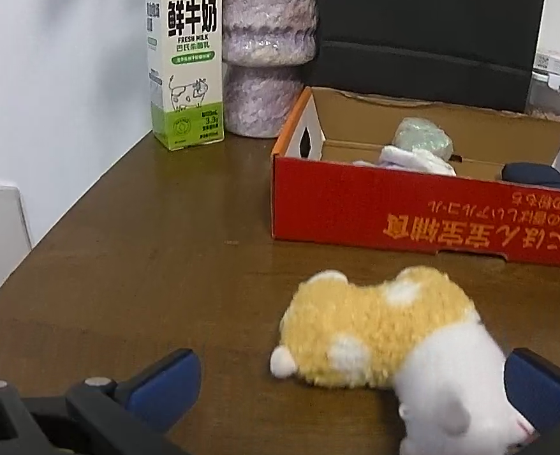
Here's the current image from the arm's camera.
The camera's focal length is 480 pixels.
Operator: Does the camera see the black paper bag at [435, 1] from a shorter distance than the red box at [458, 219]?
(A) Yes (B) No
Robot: B
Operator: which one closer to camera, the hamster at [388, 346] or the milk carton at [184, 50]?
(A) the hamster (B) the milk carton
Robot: A
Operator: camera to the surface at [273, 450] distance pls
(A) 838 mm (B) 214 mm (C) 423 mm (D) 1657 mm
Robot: B
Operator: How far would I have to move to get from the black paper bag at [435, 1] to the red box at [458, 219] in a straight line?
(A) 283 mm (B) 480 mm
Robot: A
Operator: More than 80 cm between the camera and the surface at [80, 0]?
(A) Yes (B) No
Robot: B
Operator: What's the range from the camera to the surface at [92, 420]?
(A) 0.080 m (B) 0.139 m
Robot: A
